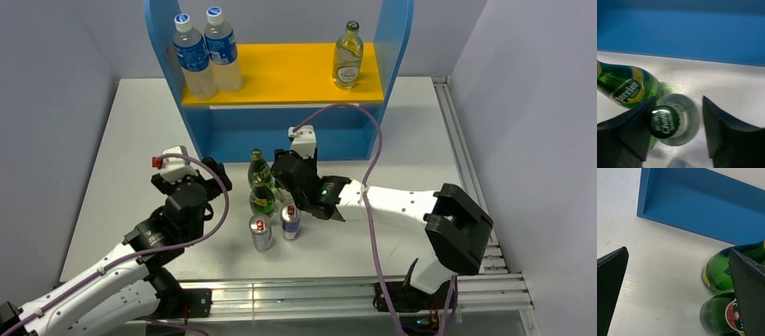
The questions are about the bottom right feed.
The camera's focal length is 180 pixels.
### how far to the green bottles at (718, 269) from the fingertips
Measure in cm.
15.5 cm

